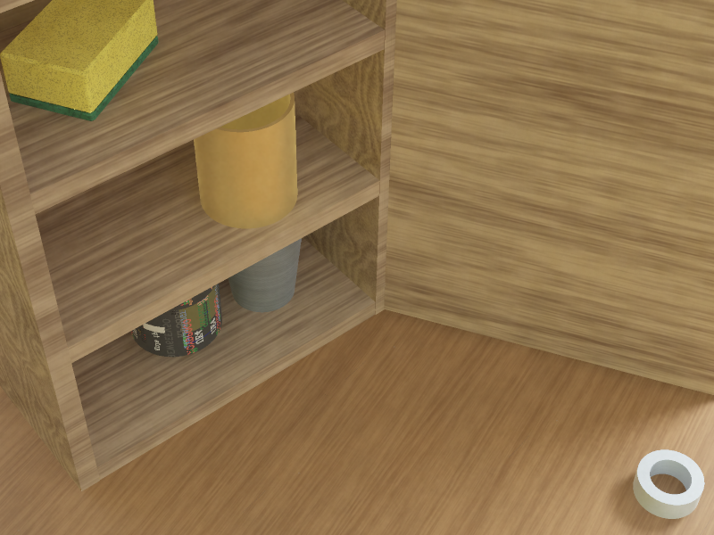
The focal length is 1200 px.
- If I'm looking through this camera, how far away is the mug at 250,167?
A: 86.6 cm B: 178.5 cm C: 20.4 cm D: 42.0 cm
- A
- Point 81,144 is how far from the camera?
A: 125.7 cm B: 75.6 cm
- B
- Please give distance of the mug at 250,167 from the sponge at 78,54.
A: 15.9 cm B: 37.1 cm C: 10.4 cm D: 24.3 cm
- A
- please estimate depth for the sponge at 78,54
A: 38.0 cm B: 75.8 cm
- B
- Who is nearer to the camera, point 524,350 or point 465,111?
A: point 465,111 B: point 524,350
- A
- Point 693,251 is less than 200 cm from camera, true?
A: No B: Yes
- B
